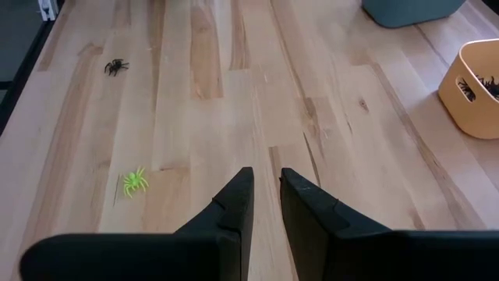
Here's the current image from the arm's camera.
To move the small black spider near (115,65) toward the middle of the image, do I slide it right or left?
right
For the green spider near (134,180) to come early in a sideways sweep across the picture, which side should the sweep start on, left or right?
left
